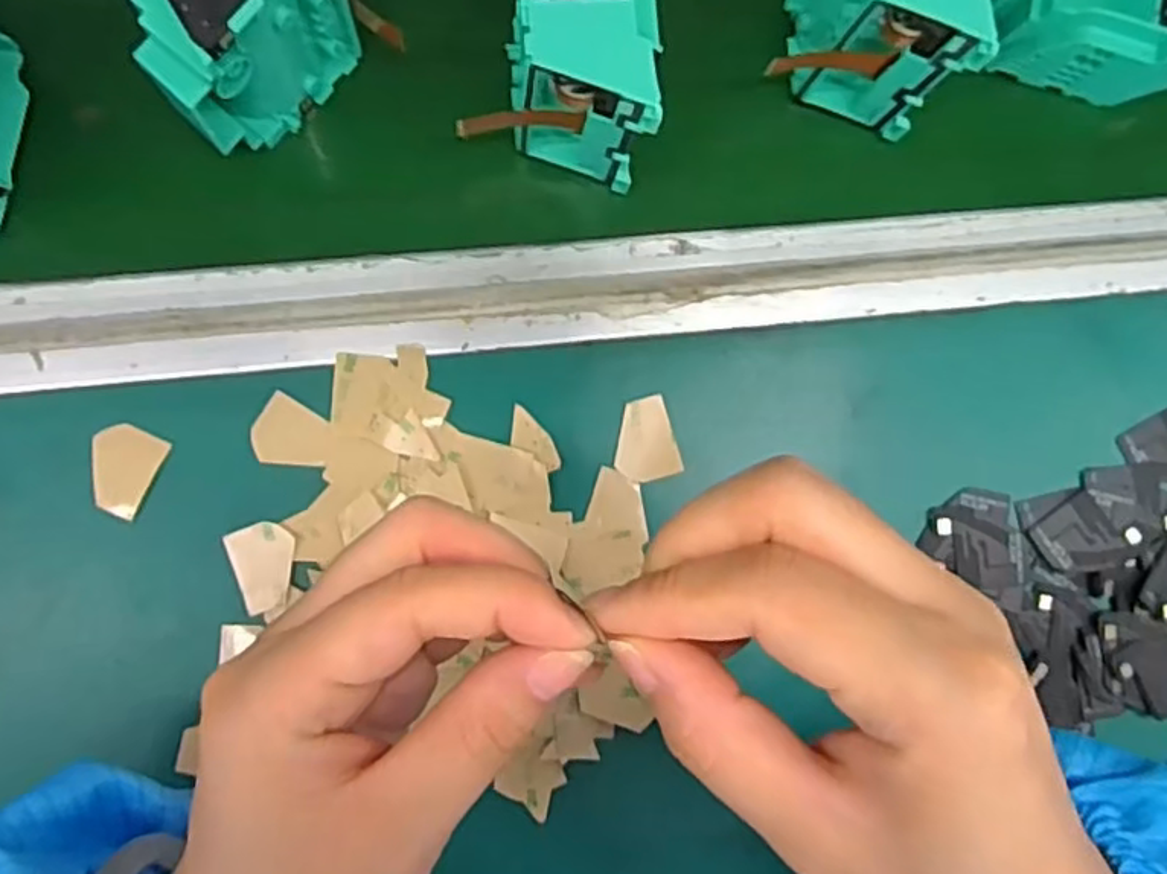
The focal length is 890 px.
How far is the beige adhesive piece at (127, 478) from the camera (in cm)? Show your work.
Opposite edges: (140, 428), (97, 508)
Actual size ≈ 3.1 cm
Size in pixels = √((140 - 97)² + (508 - 428)²) = 91 px
Depth = focal length × actual size / size in pixels = 890 × 3.1 / 91 = 30.3 cm
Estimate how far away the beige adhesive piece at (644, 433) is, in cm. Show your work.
Opposite edges: (648, 396), (648, 482)
Actual size ≈ 3.2 cm
Size in pixels = 482 - 396 = 86 px
Depth = focal length × actual size / size in pixels = 890 × 3.2 / 86 = 33.1 cm
